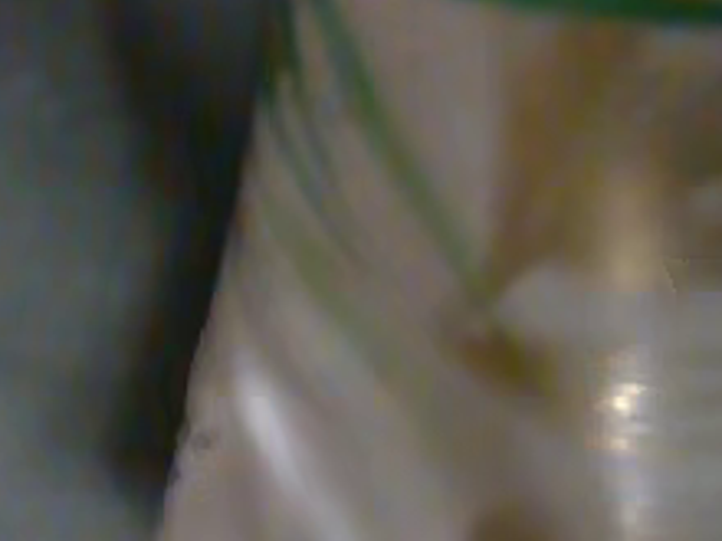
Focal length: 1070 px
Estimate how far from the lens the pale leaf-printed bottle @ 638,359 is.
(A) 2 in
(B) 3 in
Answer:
(B) 3 in
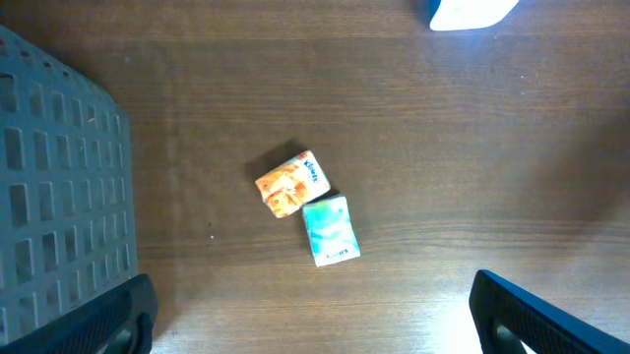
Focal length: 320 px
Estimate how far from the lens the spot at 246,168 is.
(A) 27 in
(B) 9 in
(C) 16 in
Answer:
(C) 16 in
